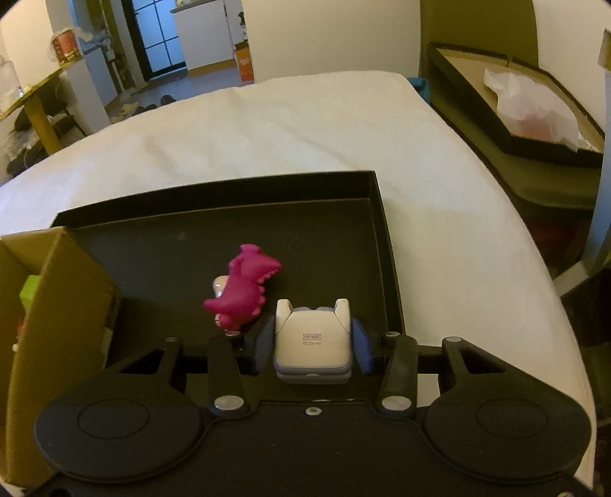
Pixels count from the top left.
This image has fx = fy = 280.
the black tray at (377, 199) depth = 23 centimetres.
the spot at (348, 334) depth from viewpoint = 12 centimetres.
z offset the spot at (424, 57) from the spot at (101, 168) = 11 centimetres.
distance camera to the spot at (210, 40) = 188 centimetres.
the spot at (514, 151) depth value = 33 centimetres.
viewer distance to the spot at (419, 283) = 21 centimetres.
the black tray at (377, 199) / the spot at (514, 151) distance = 29 centimetres.
